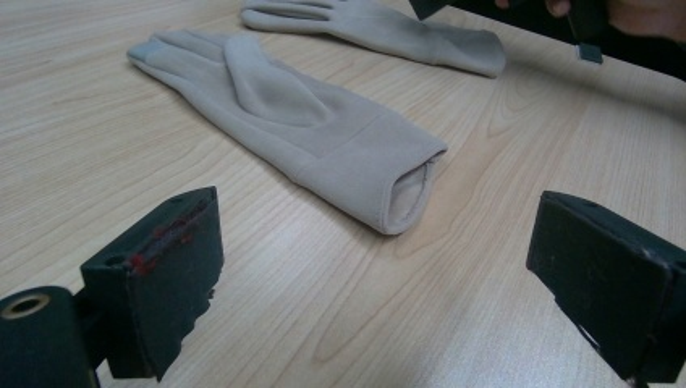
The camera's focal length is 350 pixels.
1. whether point (159, 371) is farther from the viewer than point (44, 144)
Yes or no?
No.
2. For this image, determine the depth of point (206, 194). [cm] Roughly is fine.
9 cm.
3. Which of point (143, 270) or point (59, 165) is the shorter distance from the camera?
Point (143, 270).
4. Work out how far point (287, 309) is from the camera's viewpoint. [cm] Roughly is fine.
14 cm.
5. How far off is point (240, 128) from whoever took this picture, in cm? Roughly is fine.
21 cm.
